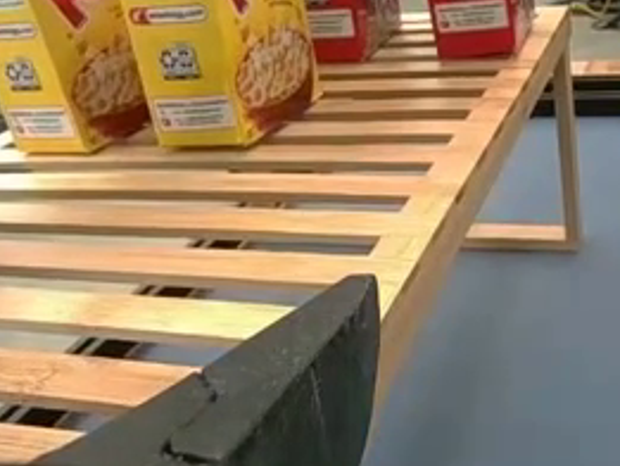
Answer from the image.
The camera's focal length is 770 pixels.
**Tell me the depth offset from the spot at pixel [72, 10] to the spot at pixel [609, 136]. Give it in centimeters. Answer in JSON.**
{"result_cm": 32.0}

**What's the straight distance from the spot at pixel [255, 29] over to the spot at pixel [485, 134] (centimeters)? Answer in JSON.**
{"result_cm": 10.3}

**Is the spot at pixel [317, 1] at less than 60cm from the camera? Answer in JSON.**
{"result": true}

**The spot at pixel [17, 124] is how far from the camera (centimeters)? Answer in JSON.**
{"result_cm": 36.7}

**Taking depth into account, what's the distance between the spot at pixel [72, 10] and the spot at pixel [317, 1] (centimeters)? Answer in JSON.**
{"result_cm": 11.8}

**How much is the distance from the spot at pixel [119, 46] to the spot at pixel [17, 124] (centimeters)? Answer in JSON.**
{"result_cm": 5.5}

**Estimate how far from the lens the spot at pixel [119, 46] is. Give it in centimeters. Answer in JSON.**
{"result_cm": 36.0}

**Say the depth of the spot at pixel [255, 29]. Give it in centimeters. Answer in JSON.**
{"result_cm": 31.9}

